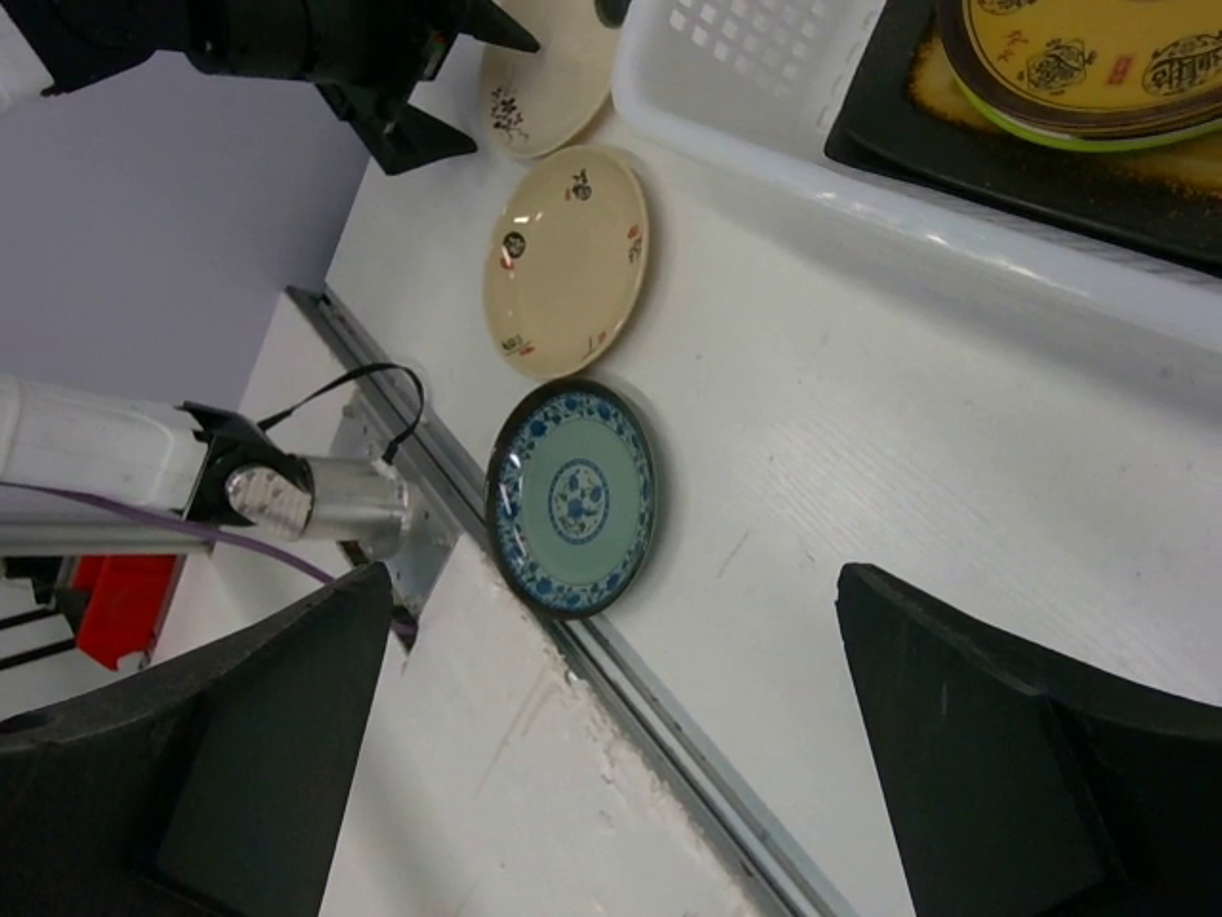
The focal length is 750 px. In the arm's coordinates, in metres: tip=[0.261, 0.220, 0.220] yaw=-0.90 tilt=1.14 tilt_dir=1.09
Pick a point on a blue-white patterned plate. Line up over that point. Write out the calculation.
Blue-white patterned plate: pixel (569, 511)
Spot straight below the gripper: (970, 569)
Error right in the image ≈ -0.238 m
Error up in the image ≈ 0.038 m
Image right, in the arm's axes = (cos(yaw), sin(yaw)) = (cos(-0.90), sin(-0.90)) = (0.622, -0.783)
Image up, in the arm's axes = (-sin(yaw), cos(yaw)) = (0.783, 0.622)
Move = error right × image right + error up × image up = -0.238 × (0.622, -0.783) + 0.038 × (0.783, 0.622) = (-0.118, 0.210) m
Goal = tip + move = (0.261, 0.220) + (-0.118, 0.210) = (0.143, 0.430) m
Distance to move = √((-0.118)² + 0.210²) = 0.241 m
Lined up before the move (within 0.02 m)? 0.241 ≥ 0.02, so no
